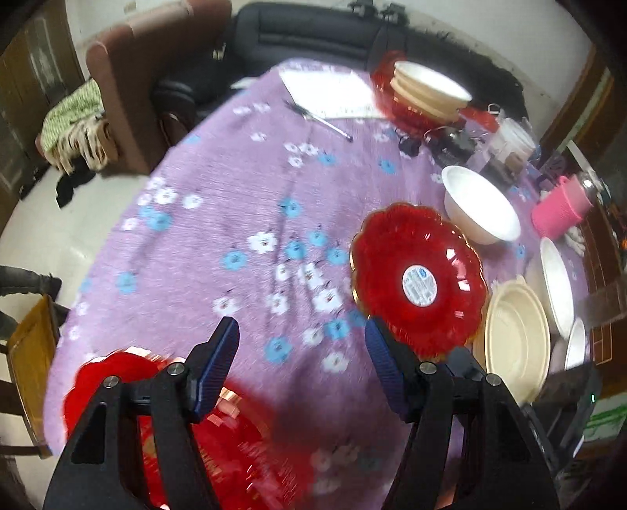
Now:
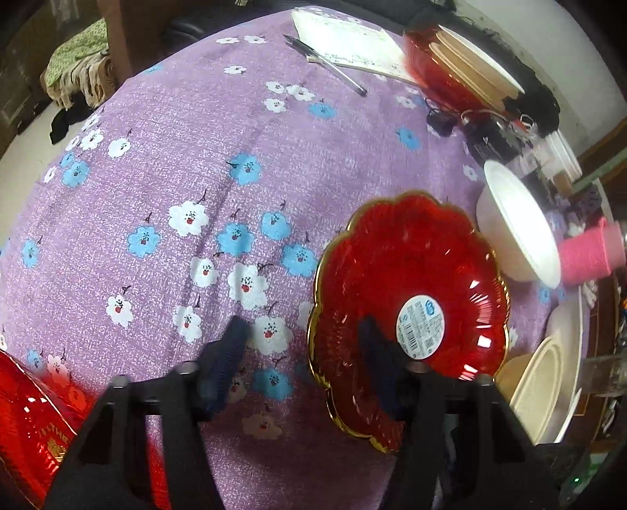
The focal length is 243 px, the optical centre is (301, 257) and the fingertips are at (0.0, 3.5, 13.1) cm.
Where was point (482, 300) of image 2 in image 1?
[458, 263]
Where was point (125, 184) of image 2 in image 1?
[208, 226]
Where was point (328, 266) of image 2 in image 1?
[354, 257]
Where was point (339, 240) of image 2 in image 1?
[357, 241]
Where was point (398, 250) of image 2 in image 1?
[394, 239]
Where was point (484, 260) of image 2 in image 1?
[453, 235]
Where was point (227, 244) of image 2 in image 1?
[292, 254]
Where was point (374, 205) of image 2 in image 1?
[373, 216]
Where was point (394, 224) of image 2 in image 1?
[388, 225]
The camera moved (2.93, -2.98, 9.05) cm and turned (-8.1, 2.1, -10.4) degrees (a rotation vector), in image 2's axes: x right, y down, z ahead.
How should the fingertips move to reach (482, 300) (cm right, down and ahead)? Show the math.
Same point in image 1: (458, 263)
Lens distortion: too large to triangulate
Estimated depth: about 14.0 cm
Right of the camera: about 13.4 cm
Down from the camera: about 3.2 cm
Offset = (right, down, depth) - fingertips = (13.4, 3.2, 14.0) - (0.0, 3.5, 13.1) = (13.4, -0.3, 0.9) cm
Is that point where the fingertips would close? no
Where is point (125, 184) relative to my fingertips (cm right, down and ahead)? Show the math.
Same point in image 1: (208, 226)
Lens distortion: too large to triangulate
Estimated depth: about 12.7 cm
Right of the camera: about -12.0 cm
Down from the camera: about -5.0 cm
Offset = (right, down, depth) - fingertips = (-12.0, -5.0, 12.7) - (0.0, 3.5, 13.1) = (-12.0, -8.5, -0.4) cm
Is that point where the fingertips would close? no
